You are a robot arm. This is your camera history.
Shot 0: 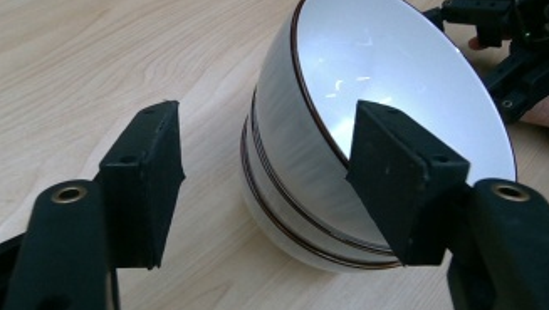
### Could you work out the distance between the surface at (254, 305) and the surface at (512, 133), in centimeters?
26.6

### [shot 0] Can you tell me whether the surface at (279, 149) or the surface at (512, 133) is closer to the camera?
surface at (279, 149)

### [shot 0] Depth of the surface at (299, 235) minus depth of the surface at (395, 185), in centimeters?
7.8

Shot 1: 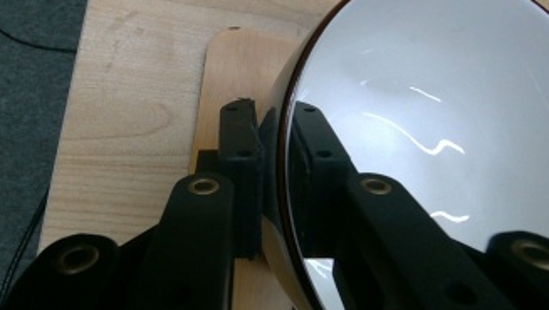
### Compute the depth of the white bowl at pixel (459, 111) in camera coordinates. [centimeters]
17.2

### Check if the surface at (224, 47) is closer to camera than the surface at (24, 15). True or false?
True.

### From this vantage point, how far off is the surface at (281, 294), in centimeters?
15.3

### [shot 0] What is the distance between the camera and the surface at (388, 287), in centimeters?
23.6

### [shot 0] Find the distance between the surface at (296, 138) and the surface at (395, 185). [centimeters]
6.0

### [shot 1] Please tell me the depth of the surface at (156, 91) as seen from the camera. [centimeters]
14.7

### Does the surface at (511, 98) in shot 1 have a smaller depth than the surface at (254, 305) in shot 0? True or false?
True.

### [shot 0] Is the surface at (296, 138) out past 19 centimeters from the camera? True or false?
False.

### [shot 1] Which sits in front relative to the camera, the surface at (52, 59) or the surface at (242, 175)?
surface at (242, 175)

